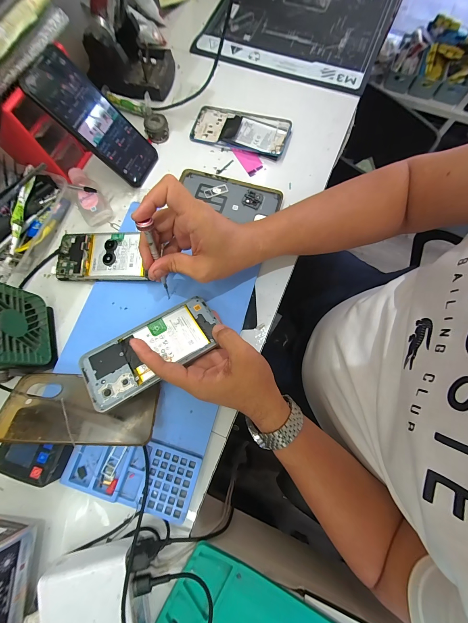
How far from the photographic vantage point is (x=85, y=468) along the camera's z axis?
296mm

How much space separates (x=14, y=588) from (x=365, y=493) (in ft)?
1.222

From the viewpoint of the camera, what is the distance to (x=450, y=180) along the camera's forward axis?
0.271 meters

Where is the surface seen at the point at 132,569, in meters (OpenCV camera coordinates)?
(-0.102, 0.260, 0.252)

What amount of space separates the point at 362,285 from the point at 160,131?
0.480 meters

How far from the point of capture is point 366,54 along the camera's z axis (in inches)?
18.50

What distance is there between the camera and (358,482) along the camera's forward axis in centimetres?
28.5

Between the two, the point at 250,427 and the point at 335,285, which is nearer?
the point at 250,427

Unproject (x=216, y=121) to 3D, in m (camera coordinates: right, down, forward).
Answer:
(-0.031, -0.336, 0.441)

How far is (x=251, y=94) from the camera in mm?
449

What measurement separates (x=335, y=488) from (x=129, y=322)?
0.323 metres

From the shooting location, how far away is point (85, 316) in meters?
0.355

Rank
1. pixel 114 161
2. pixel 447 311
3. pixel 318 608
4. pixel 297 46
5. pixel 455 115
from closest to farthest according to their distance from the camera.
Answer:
pixel 447 311 < pixel 318 608 < pixel 114 161 < pixel 297 46 < pixel 455 115

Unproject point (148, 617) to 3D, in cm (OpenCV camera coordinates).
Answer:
(-9.0, 32.4, 26.4)

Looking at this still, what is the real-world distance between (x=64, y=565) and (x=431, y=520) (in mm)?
342

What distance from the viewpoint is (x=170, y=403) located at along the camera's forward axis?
1.036 ft

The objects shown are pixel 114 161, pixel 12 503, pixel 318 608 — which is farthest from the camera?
pixel 114 161

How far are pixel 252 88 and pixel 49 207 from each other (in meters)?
0.410

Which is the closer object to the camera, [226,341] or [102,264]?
[226,341]

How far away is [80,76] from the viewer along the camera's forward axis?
33.9 centimetres

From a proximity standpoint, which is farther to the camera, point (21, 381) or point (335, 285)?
point (335, 285)

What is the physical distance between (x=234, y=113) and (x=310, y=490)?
580 mm

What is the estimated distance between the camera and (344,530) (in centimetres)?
27.9
